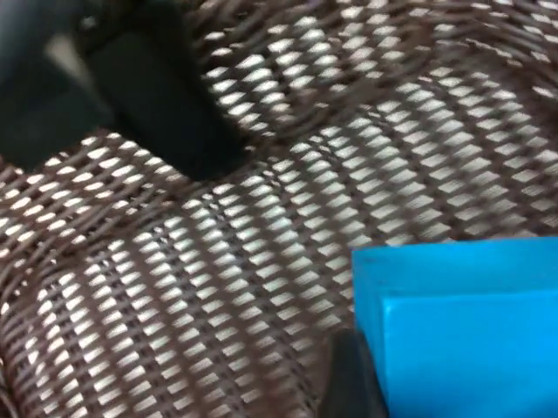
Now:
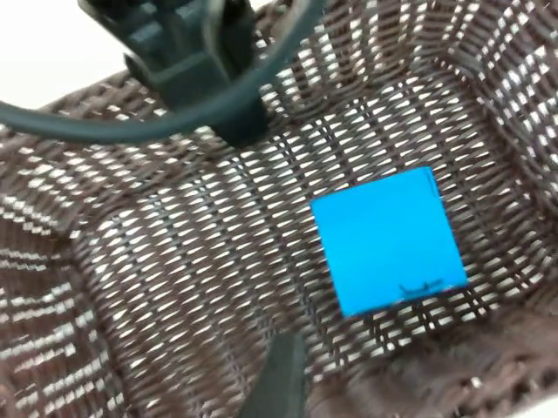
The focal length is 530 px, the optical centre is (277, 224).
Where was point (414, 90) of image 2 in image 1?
[448, 86]
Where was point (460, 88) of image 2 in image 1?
[512, 77]
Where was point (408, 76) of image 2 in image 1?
[435, 66]
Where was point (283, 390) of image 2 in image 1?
on the gripper
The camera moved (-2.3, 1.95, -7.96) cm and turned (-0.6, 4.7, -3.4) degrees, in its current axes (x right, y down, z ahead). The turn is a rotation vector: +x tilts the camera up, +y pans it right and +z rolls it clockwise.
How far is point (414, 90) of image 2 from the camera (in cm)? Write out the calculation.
Same point in image 1: (448, 86)
Lens distortion: small
Corrected for the turn = (448, 86) rotated by (0.6, -4.7, 3.4) degrees = (409, 92)
Parallax in x = 409 − 414 = -5 px, too small to triangulate
Depth by eye ≈ 35.5 cm
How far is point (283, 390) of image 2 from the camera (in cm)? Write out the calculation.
Same point in image 1: it moves with the camera, so can't triangulate
Depth by eye ≈ 8.8 cm
